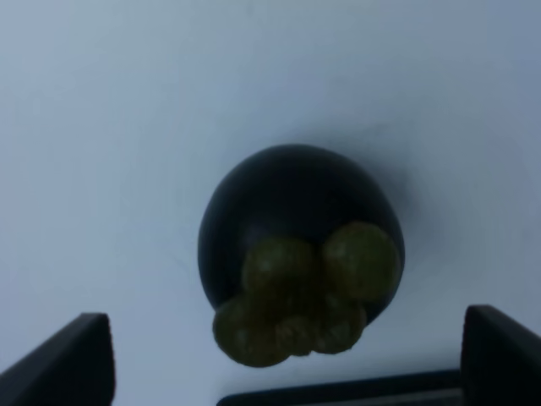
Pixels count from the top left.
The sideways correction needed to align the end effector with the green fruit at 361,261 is 0.7 inches right.
